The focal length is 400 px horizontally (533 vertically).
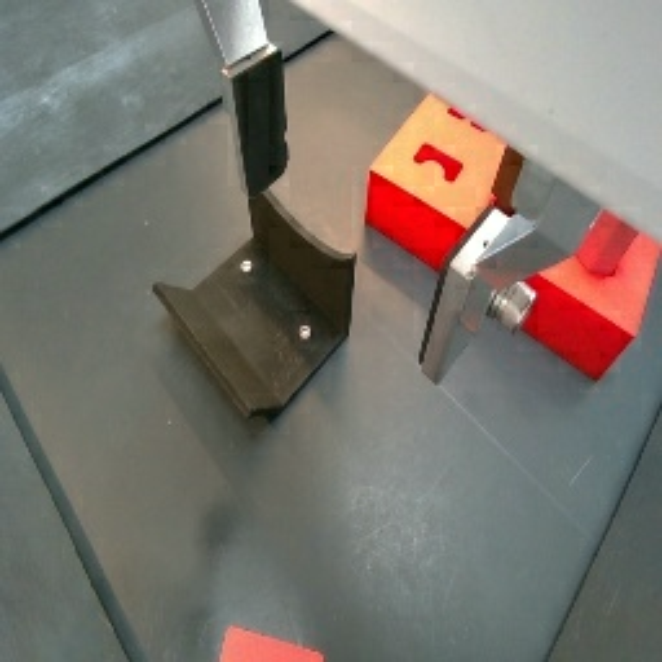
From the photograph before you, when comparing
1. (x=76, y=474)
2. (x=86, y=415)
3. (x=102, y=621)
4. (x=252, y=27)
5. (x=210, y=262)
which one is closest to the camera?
(x=252, y=27)

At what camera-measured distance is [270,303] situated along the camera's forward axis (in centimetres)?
35.0

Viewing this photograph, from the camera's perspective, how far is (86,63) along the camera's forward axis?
41.9cm

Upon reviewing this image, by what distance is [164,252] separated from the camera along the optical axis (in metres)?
0.384

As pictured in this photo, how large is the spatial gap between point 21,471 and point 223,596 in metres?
0.153

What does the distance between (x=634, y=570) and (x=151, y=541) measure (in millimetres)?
307

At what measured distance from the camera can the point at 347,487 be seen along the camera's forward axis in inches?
11.37

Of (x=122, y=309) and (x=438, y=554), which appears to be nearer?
(x=438, y=554)

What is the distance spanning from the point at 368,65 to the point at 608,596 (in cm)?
49.1

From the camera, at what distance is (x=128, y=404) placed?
1.035 ft

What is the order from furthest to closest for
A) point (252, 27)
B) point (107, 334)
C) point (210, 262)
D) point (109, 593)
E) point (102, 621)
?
point (210, 262) → point (107, 334) → point (109, 593) → point (102, 621) → point (252, 27)

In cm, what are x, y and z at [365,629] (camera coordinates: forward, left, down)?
(25.0, -2.6, 14.0)

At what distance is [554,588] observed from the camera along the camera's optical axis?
0.856 ft

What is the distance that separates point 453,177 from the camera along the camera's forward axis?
378 mm

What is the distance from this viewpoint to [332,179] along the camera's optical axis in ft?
1.413

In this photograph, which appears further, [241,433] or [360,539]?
[241,433]

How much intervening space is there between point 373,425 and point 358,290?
0.326 ft

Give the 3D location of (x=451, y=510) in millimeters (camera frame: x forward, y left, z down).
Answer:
(282, -90, 95)

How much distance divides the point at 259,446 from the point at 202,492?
47 millimetres

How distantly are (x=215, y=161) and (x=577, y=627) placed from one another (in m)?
0.434

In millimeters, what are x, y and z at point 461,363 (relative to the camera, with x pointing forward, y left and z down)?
(333, -114, 20)

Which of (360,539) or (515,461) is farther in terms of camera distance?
(515,461)

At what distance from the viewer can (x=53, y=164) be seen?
406mm
